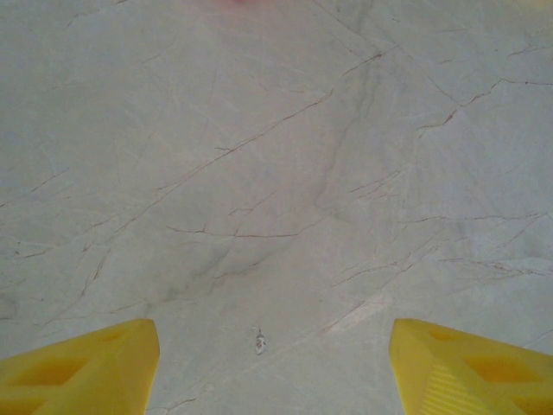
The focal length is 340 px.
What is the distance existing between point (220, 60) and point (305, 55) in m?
0.04

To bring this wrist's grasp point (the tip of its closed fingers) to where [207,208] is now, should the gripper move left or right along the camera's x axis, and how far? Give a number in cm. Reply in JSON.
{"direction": "left", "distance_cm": 3.0}

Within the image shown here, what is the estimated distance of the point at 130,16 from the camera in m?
0.15

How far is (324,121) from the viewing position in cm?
17.1

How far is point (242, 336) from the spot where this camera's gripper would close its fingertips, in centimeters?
7.2

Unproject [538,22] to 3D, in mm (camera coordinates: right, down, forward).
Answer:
(166, -115, 209)

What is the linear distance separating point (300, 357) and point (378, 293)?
52mm

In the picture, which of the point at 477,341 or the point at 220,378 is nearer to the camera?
the point at 477,341

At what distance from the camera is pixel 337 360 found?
0.17 metres

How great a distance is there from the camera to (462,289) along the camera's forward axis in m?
0.19

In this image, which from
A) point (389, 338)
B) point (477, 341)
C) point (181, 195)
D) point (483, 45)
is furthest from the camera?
point (483, 45)

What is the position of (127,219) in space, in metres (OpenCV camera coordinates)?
(-0.063, 0.005, 0.147)

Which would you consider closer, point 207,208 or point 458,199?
point 207,208

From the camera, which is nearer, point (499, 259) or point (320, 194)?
point (320, 194)

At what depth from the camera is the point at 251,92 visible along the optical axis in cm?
16.2

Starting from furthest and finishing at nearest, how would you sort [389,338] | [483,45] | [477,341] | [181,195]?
1. [483,45]
2. [389,338]
3. [181,195]
4. [477,341]

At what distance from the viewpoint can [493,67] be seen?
0.655 feet

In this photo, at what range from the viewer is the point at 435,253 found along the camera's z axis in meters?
0.19

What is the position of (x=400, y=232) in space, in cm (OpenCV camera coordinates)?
(6.9, 1.3, 18.1)

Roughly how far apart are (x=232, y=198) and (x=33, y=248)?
85 millimetres

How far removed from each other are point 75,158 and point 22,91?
3.4 cm

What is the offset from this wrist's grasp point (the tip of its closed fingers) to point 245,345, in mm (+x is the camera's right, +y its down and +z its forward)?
(-13, 29, 66)

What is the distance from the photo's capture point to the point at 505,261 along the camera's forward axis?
19.9cm

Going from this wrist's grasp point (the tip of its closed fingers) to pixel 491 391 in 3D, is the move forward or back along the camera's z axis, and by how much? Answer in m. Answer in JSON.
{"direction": "back", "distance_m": 0.036}

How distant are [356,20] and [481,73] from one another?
8.4 cm

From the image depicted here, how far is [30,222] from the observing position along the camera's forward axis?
13.7cm

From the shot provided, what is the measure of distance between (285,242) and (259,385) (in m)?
0.07
